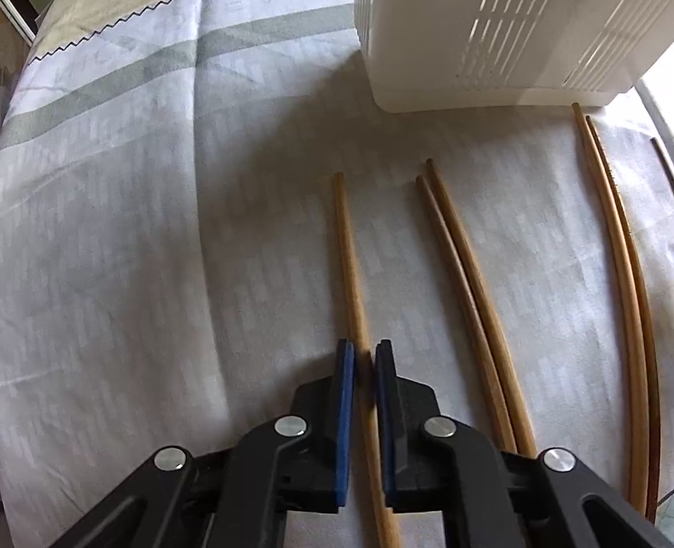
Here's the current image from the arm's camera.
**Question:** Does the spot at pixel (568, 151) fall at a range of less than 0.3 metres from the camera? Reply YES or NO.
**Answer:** YES

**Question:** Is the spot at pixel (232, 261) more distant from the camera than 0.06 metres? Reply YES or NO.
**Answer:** YES

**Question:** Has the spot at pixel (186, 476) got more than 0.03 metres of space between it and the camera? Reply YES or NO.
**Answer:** YES

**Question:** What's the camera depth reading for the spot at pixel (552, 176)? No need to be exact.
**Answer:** It's 0.14 metres away.

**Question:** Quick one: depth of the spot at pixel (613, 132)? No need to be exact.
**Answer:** That's 0.15 metres.

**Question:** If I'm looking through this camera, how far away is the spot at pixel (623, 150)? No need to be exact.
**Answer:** Somewhere near 0.15 metres.

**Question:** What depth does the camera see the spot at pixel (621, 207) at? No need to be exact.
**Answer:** Approximately 0.14 metres.

